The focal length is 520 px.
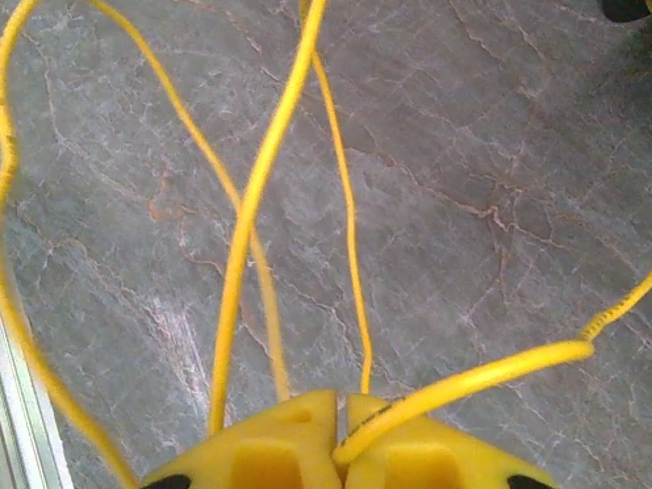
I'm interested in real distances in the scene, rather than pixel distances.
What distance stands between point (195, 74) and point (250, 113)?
0.150ft

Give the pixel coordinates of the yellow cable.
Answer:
(487, 375)

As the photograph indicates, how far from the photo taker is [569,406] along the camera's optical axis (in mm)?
218

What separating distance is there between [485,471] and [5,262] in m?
0.304

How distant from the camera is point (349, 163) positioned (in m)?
0.266

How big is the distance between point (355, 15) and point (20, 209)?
0.222m

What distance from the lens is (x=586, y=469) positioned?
0.212 meters

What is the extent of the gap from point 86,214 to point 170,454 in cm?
13.7

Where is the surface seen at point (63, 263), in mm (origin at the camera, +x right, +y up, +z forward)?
(-143, -10, 286)

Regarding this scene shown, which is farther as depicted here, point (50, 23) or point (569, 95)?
point (50, 23)

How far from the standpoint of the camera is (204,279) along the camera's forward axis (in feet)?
0.876

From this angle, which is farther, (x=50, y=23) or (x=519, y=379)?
(x=50, y=23)

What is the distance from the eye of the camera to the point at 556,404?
0.219 meters

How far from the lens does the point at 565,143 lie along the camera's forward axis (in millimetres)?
245

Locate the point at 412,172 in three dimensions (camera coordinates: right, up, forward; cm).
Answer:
(4.4, 3.6, 25.8)

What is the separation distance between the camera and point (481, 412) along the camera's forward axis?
225mm

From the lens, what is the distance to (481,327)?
233 mm
